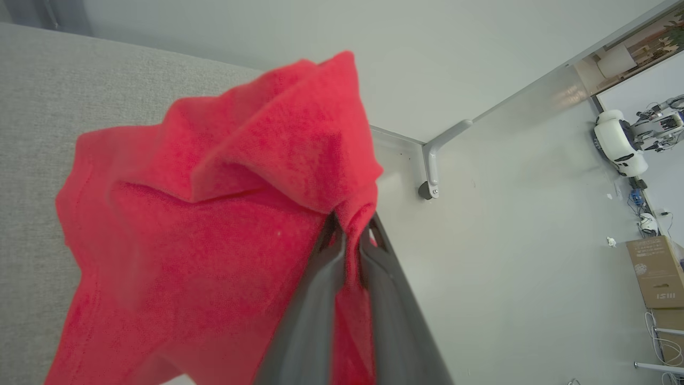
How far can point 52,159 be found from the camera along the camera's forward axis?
0.182 m

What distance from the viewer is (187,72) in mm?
269

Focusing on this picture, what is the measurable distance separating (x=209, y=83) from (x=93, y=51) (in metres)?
0.100

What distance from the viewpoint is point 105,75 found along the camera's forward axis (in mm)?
224

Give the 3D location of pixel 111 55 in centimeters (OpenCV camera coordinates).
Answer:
(-21.5, -12.6, 23.5)

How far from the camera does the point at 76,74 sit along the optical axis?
0.212 meters

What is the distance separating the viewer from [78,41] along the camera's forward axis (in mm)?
225

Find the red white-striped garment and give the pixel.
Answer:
(214,213)

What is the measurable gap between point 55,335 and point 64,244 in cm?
5.8

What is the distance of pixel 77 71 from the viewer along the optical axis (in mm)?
213

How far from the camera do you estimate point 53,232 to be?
0.556 ft

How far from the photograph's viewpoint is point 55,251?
167mm

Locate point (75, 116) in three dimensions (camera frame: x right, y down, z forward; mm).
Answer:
(-212, -59, 200)
